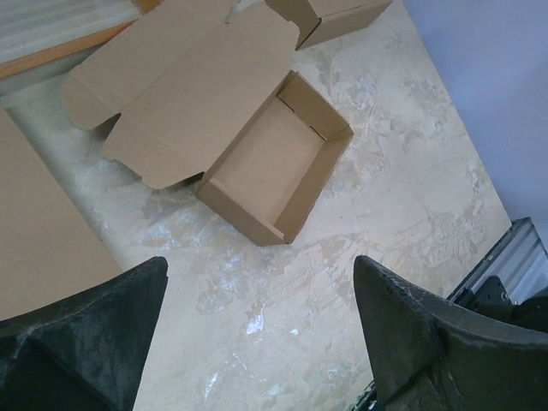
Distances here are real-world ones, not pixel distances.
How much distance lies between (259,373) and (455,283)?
0.354m

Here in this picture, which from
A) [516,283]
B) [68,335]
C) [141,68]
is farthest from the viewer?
[516,283]

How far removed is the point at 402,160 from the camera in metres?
0.523

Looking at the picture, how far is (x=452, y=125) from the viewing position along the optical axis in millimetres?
620

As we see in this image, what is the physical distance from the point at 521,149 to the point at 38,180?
75.0cm

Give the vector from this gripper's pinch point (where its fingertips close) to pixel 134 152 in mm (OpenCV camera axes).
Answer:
(-113, -72, 131)

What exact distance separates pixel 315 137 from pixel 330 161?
0.061 m

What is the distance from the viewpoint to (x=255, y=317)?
34.6 centimetres

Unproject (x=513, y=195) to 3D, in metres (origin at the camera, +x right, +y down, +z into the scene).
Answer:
(0.477, -0.026, 0.668)

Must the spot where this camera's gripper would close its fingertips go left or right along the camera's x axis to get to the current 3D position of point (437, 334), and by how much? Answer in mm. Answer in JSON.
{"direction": "right", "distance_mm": 44}

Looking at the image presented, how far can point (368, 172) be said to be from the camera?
1.571 feet

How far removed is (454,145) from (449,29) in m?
0.232

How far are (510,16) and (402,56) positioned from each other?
0.609 feet

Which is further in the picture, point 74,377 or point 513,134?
point 513,134

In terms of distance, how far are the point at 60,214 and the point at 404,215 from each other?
43.1 centimetres

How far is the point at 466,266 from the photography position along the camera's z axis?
54.2 cm

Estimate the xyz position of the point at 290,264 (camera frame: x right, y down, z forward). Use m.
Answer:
(0.014, 0.064, 0.382)

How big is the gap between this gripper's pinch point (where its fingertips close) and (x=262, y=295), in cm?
21.9

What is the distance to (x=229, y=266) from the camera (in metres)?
0.345

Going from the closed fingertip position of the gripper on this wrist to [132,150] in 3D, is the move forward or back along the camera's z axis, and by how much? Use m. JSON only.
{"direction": "forward", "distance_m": 0.132}

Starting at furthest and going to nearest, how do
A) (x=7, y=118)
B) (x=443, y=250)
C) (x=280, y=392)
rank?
(x=443, y=250), (x=280, y=392), (x=7, y=118)

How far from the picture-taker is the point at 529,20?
54.7cm

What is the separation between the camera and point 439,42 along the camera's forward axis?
0.652 metres

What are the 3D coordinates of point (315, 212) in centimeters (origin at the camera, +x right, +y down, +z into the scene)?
(4.6, 0.5, 41.5)

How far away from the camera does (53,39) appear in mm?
310

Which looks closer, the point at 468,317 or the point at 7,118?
the point at 468,317

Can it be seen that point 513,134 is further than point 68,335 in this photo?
Yes
